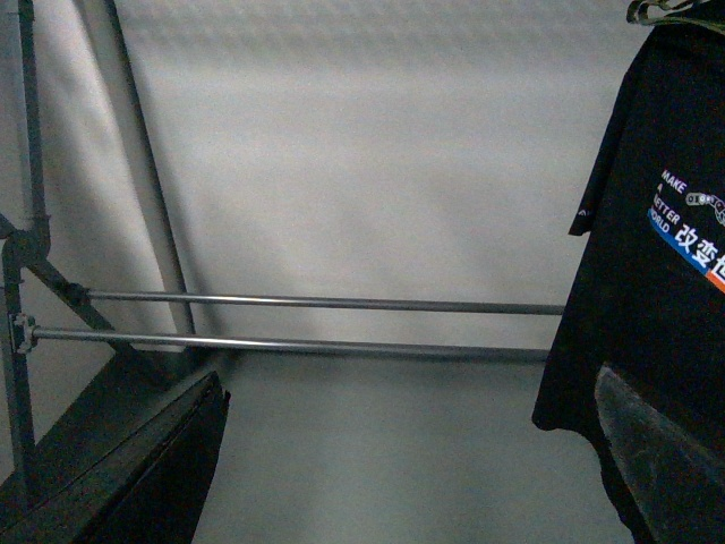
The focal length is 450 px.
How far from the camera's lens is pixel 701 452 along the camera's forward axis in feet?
0.235

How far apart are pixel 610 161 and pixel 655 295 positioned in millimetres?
212

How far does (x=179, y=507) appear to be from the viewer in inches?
3.22

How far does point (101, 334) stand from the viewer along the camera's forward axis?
3.381 feet

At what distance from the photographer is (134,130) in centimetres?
131.5

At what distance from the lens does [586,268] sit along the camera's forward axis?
744mm

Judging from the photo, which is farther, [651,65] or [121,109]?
[121,109]

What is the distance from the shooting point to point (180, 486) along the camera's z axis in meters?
0.081

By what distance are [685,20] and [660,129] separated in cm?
13.9

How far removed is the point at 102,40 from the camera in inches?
46.35

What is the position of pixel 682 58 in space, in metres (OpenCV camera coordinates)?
(0.401, -0.275, 0.561)

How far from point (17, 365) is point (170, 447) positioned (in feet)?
3.956

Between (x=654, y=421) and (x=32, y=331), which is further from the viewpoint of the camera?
(x=32, y=331)

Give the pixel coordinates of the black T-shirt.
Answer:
[634,307]

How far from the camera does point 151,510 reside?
0.072m

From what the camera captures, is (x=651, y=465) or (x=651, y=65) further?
(x=651, y=65)

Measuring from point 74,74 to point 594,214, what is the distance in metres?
1.315

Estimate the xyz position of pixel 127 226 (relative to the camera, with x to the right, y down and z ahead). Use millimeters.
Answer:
(-745, -163, 1418)
